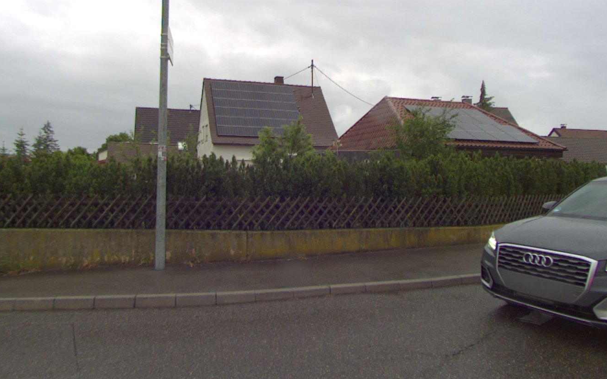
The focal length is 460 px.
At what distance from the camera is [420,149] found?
1458 cm

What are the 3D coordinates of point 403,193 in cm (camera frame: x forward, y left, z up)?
(903, -189, -7)

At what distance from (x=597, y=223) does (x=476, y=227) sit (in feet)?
16.1

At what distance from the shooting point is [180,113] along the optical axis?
52.2 m

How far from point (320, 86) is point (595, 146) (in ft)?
71.0

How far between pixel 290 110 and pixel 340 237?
84.2 feet

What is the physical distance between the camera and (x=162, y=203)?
708 cm

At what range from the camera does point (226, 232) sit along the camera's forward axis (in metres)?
7.70

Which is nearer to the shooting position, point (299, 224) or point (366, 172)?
point (299, 224)

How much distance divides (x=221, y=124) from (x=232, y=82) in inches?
173

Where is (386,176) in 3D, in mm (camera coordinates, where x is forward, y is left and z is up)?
(9025, -1577, 256)

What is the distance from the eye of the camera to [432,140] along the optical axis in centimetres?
1432

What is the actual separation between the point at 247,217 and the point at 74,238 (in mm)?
2966

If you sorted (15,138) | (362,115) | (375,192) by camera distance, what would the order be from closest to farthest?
1. (375,192)
2. (362,115)
3. (15,138)

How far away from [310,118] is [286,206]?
25883 millimetres

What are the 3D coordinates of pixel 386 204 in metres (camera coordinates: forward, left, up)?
(9.01, -1.57, -0.26)

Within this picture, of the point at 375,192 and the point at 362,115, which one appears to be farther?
the point at 362,115

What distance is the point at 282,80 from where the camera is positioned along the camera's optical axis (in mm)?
35112

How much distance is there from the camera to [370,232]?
8715 millimetres

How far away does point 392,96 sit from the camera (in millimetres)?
22659

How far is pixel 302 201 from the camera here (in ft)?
27.0

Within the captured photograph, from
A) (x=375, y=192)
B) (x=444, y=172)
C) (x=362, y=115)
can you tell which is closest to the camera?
(x=375, y=192)

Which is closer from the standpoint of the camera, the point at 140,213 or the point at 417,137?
the point at 140,213
